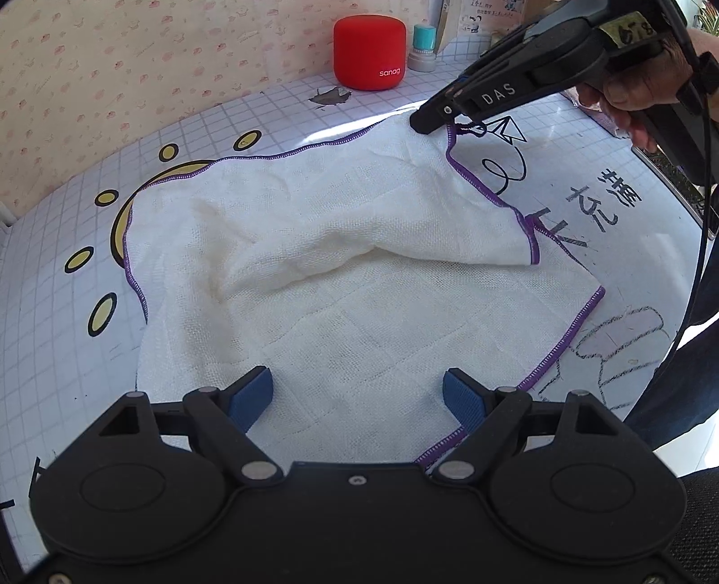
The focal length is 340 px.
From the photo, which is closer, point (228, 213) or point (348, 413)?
point (348, 413)

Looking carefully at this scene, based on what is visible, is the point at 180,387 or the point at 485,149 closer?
the point at 180,387

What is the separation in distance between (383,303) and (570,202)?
189 millimetres

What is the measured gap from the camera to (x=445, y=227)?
0.190 metres

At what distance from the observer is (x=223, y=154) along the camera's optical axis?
0.833ft

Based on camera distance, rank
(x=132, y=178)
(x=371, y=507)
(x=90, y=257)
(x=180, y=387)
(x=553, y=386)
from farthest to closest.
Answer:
1. (x=132, y=178)
2. (x=90, y=257)
3. (x=553, y=386)
4. (x=180, y=387)
5. (x=371, y=507)

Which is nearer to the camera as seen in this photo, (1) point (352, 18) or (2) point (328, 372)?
(2) point (328, 372)

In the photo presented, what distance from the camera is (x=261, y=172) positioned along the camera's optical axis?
0.727 ft

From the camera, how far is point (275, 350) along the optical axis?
0.166 m

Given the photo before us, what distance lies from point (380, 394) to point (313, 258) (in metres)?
0.081

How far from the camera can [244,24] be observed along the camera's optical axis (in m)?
0.240

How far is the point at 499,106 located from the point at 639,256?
0.193 m

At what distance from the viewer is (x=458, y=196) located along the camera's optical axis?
20.7 centimetres

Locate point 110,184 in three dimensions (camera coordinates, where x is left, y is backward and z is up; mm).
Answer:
(235, -242, 105)

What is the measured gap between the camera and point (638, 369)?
0.518 ft

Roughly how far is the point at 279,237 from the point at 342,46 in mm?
234

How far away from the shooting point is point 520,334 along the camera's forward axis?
17.2cm

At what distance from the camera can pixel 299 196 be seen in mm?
207

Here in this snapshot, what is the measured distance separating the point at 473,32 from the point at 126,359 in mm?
538

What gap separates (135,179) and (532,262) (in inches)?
12.97

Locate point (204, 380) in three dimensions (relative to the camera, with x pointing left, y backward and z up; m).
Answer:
(0.070, -0.139, -0.039)

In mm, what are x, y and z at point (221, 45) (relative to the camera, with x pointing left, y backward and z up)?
(138, -251, 255)

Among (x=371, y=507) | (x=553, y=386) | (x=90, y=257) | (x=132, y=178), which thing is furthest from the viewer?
(x=132, y=178)
